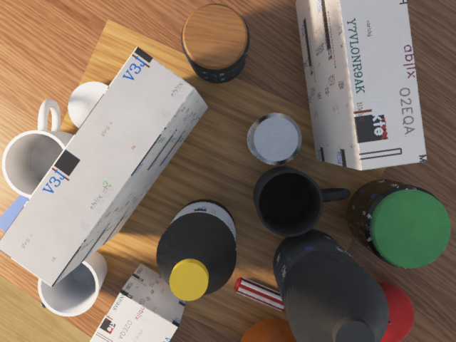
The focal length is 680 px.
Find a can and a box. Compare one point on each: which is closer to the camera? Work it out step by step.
Can: at (274, 139), depth ≈ 68.8 cm
Box: at (104, 169), depth ≈ 51.9 cm
Comparison: 51.9 < 68.8
Closer: box
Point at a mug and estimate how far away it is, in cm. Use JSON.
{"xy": [35, 152], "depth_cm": 82.0}
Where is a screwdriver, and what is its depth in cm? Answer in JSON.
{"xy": [259, 293], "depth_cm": 81.1}
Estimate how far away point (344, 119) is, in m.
0.582
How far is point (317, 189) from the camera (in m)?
0.726
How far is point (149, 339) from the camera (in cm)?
67.5
